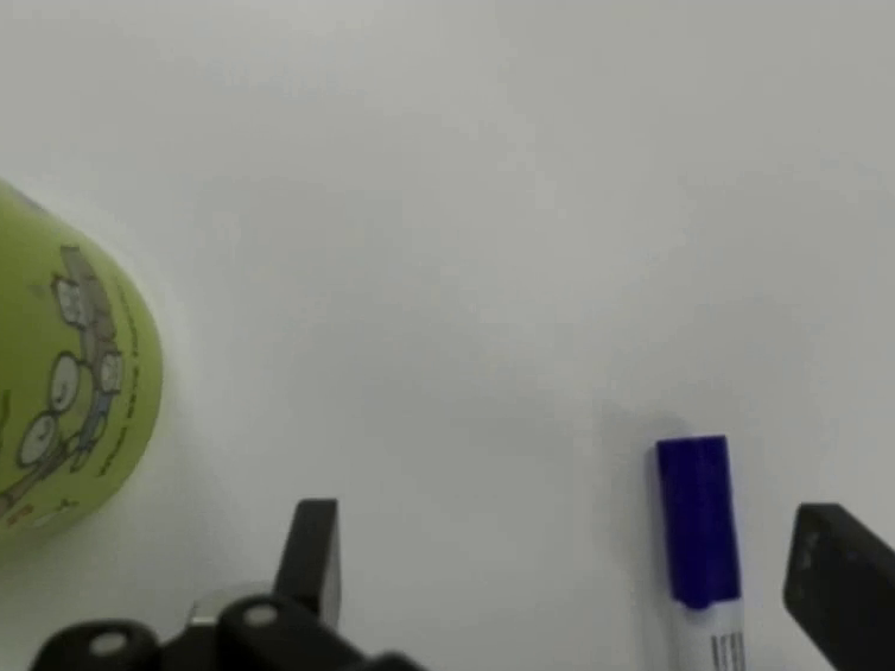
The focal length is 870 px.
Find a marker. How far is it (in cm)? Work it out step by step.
Position in the image: (690, 461)
Opposite edges: (671, 583), (740, 576)
Apparent size = √((740 − 671)² + (583 − 576)²) = 69 px
Real size ≈ 1.5 cm
Depth = focal length × real size ÷ apparent size = 870 × 1.5 ÷ 69 = 18.9 cm
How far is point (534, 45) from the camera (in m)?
0.214
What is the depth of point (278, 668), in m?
0.105
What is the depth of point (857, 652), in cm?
13.8
